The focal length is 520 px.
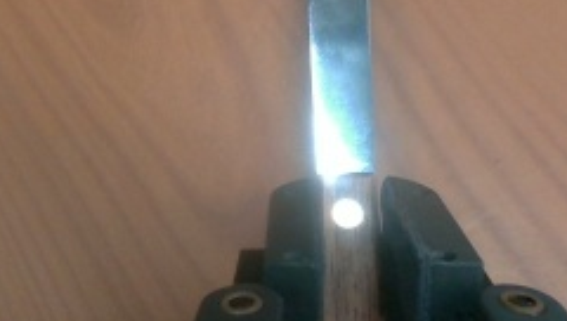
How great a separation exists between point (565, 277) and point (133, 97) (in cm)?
11.9

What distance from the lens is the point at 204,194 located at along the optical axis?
0.131 metres

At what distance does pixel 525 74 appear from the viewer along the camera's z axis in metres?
0.134

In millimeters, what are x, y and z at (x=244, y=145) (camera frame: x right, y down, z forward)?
(-10, -4, 134)

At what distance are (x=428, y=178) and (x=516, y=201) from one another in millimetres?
22

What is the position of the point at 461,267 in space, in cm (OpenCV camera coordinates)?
(2.6, 1.6, 7.2)

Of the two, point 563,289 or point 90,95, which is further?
point 90,95

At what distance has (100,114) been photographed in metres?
0.139

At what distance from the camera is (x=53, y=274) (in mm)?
129

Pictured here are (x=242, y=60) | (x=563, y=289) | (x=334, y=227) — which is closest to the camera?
(x=334, y=227)

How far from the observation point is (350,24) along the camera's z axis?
0.365 feet

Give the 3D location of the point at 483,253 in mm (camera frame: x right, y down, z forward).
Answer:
(49, 23, 122)

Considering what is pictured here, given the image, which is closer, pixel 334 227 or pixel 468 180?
pixel 334 227

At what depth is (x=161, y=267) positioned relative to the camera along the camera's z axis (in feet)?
0.416

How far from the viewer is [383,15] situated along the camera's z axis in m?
0.141

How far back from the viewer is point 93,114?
140mm

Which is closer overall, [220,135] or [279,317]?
[279,317]

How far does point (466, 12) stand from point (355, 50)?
0.161 feet

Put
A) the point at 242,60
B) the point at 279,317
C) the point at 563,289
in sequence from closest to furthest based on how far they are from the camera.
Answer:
the point at 279,317, the point at 563,289, the point at 242,60

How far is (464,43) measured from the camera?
137mm

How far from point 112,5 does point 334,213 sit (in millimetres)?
95

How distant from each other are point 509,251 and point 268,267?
74 millimetres

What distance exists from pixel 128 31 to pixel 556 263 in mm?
127
